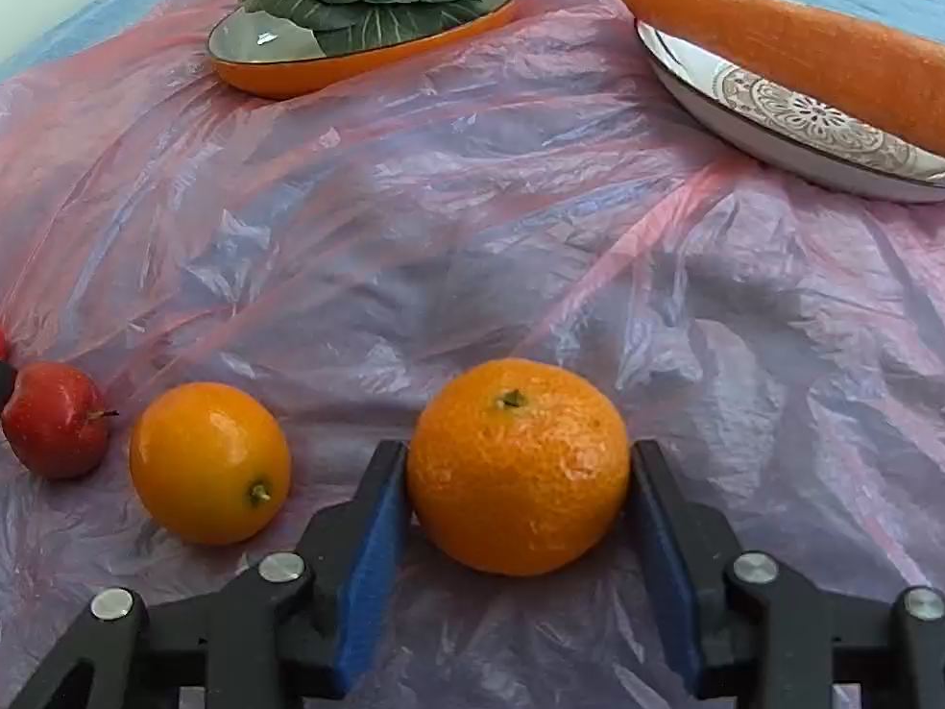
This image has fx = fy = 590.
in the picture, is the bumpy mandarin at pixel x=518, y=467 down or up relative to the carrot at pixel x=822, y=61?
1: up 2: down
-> 2
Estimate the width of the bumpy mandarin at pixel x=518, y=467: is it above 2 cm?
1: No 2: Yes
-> 2
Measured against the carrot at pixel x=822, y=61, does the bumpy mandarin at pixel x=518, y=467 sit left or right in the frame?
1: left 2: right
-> 1
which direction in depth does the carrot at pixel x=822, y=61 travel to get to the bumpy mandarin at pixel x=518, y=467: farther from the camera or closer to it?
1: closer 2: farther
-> 1
